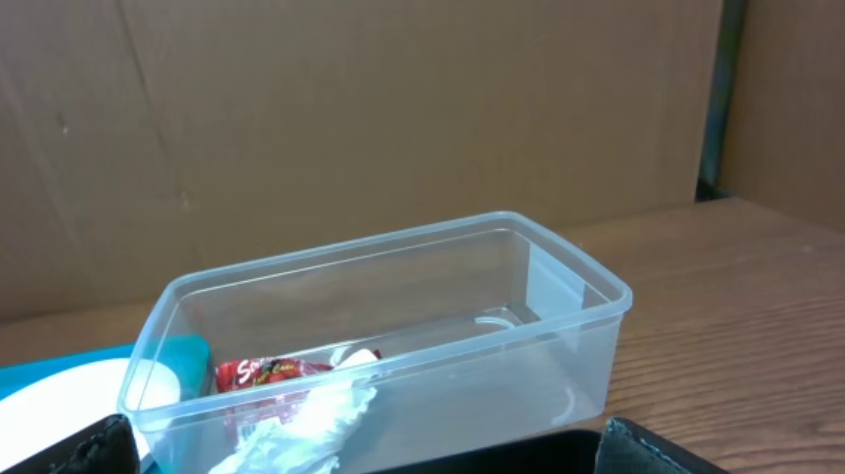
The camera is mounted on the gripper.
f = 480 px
Question: How far are you from the round white plate seen at column 69, row 400? Measure from the fingertips.
Answer: 42.5 cm.

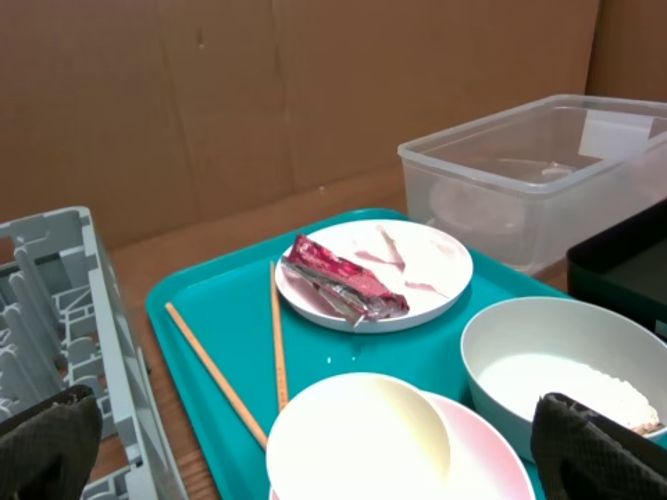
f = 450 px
Question: How far are you from the small round white bowl seen at column 556, row 327? Measure from the fingertips.
Answer: 28.2 cm.

